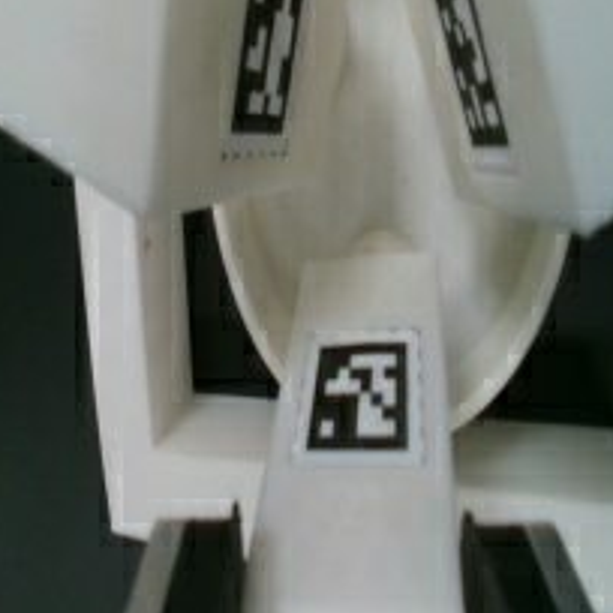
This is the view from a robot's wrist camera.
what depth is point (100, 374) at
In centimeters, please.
Roughly 16.3 cm.
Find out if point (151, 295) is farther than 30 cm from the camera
no
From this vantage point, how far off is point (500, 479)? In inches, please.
Maybe 5.5 in.
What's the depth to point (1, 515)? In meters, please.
Somewhere near 0.227 m.
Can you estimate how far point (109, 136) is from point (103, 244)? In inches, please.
About 3.2 in.
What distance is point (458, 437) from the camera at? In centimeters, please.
Roughly 15.6 cm from the viewpoint.
